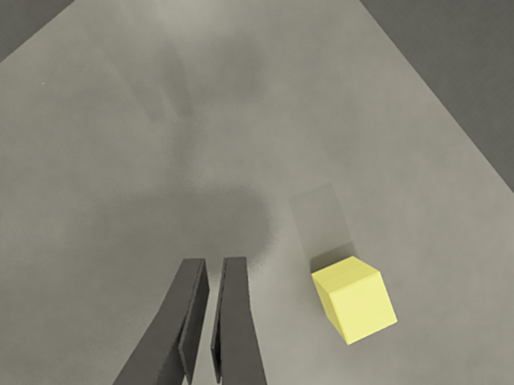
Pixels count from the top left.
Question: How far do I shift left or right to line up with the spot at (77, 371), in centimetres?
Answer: About 10.3 centimetres left.

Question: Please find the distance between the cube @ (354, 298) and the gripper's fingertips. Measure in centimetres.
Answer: About 9.0 centimetres from the cube @ (354, 298).

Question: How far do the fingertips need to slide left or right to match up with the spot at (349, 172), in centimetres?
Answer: About 8.9 centimetres right, I think.

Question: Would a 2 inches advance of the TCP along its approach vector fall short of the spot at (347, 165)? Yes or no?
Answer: yes

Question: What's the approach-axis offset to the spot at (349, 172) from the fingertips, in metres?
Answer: 0.084 metres more.

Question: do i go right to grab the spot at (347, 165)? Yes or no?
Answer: yes

